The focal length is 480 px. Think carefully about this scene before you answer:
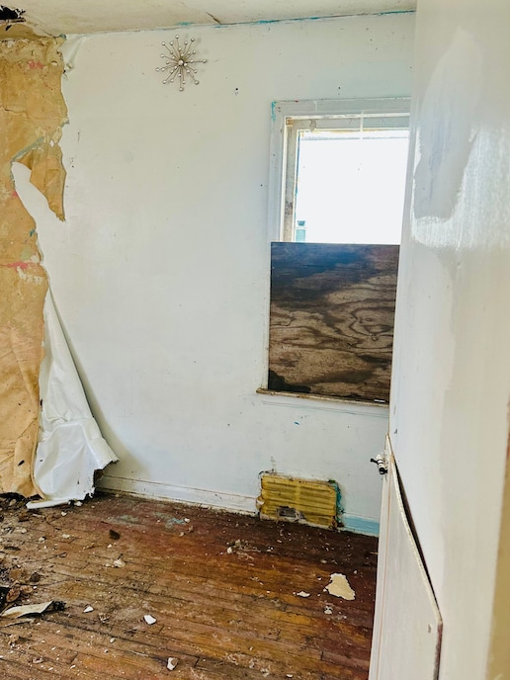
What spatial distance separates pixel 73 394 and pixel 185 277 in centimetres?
96

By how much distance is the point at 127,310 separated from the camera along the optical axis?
2699 mm

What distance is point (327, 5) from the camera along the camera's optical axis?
2.08 m

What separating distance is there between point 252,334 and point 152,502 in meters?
1.15

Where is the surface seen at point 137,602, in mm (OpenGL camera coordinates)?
(-481, -1074, -1985)

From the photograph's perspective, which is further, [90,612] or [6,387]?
[6,387]

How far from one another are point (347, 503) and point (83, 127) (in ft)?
8.10

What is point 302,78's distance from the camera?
227cm

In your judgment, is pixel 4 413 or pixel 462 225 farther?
pixel 4 413

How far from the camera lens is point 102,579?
2118mm

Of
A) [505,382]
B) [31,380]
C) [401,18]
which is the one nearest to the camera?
[505,382]

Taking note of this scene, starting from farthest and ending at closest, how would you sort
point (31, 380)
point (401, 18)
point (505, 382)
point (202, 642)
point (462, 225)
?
point (31, 380) → point (401, 18) → point (202, 642) → point (462, 225) → point (505, 382)

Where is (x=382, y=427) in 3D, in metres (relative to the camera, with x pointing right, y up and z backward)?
(0.64, -0.44, -2.42)

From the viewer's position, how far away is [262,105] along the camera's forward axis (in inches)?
91.7

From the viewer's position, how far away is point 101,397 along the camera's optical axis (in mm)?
2825

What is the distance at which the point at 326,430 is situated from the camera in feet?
8.24

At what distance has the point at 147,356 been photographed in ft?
8.91

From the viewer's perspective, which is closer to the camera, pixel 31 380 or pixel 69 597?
pixel 69 597

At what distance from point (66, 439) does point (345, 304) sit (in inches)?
68.5

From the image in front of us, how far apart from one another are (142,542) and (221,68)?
239 centimetres

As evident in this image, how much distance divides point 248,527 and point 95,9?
8.72 feet

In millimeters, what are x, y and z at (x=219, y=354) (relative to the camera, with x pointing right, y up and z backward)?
(-192, -76, -2609)

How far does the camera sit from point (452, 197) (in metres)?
0.60
